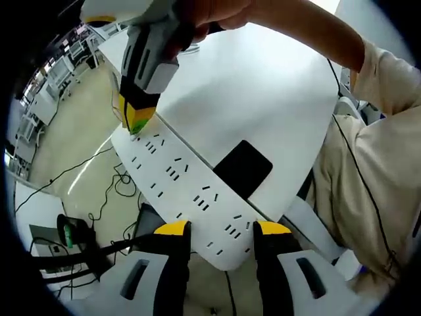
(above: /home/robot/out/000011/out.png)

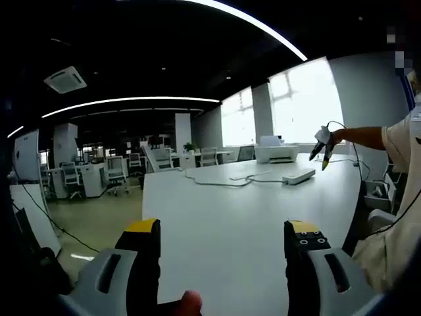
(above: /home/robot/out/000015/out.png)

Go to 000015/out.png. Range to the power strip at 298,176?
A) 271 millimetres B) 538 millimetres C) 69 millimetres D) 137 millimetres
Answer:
B)
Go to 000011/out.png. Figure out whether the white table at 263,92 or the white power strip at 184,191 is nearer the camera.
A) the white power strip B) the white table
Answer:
A)
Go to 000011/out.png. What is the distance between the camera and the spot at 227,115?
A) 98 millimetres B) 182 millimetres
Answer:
B)
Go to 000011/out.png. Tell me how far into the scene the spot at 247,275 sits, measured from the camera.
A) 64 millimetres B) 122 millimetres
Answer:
B)
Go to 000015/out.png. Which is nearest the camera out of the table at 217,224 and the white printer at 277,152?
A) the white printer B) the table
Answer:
B)
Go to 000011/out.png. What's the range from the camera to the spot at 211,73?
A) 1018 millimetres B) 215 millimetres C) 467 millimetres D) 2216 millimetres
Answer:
B)
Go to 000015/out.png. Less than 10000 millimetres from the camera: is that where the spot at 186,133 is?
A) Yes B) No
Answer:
A)
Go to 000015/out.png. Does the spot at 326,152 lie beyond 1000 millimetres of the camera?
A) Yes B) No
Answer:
B)
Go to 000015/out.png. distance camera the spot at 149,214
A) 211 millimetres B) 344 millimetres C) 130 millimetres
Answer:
B)
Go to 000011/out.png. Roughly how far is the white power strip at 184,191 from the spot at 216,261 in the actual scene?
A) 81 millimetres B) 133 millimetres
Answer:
A)
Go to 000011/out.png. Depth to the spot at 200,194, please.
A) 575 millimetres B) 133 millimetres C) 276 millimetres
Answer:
B)
